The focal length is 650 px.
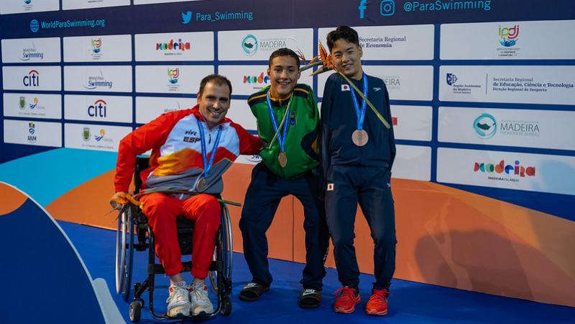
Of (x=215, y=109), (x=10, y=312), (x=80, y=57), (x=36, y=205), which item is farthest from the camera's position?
(x=80, y=57)

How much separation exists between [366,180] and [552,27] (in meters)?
1.40

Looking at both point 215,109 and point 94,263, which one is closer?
point 215,109

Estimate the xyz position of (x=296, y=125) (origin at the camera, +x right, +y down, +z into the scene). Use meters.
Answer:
(0.05, -0.21, 3.71)

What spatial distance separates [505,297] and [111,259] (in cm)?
273

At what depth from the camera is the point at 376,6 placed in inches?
167

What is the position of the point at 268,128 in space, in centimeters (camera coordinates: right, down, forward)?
(-11, -20, 381)

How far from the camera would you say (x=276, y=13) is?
4.65 m

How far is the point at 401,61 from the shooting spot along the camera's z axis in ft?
13.8

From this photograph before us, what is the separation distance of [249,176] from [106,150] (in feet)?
4.86

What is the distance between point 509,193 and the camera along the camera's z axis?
395 centimetres

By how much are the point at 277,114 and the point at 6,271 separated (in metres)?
1.86

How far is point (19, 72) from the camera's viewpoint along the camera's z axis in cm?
609

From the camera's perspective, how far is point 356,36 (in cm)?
356

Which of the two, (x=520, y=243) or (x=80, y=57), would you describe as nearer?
(x=520, y=243)

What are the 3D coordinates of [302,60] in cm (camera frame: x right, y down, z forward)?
(11, -71, 453)

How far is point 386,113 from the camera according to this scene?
3670mm

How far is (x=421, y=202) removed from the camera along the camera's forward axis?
423 cm

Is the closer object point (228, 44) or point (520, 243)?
point (520, 243)

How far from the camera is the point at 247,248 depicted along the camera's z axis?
12.9 feet

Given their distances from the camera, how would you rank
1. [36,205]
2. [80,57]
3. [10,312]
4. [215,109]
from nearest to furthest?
[36,205] < [10,312] < [215,109] < [80,57]

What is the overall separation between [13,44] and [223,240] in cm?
379

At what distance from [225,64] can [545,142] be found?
237cm
